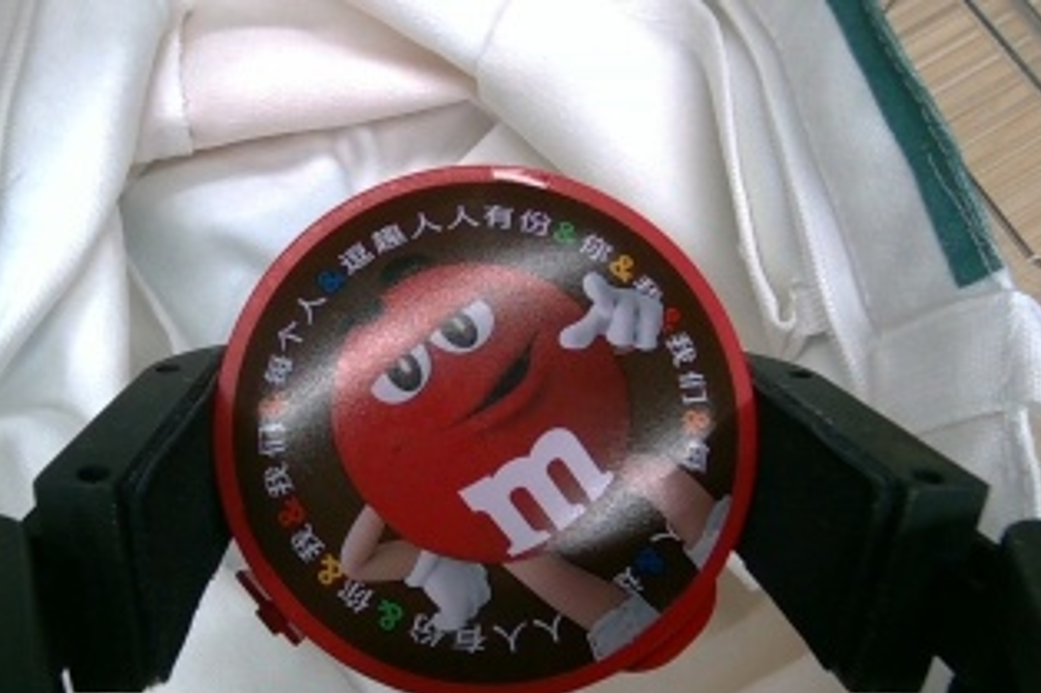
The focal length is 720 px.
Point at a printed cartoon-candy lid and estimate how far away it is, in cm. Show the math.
Position in the image: (489, 406)
Edge pixels: (217, 434), (754, 434)
Size in the image = 754 - 217 = 537 px
Actual size ≈ 5.7 cm
Distance from the camera = focal length * actual size / size in the image = 720 * 5.7 / 537 = 7.6 cm
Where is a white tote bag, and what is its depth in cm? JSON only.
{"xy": [94, 150], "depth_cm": 18.9}
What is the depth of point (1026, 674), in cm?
5.7
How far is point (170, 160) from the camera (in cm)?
23.3
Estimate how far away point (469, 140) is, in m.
0.235
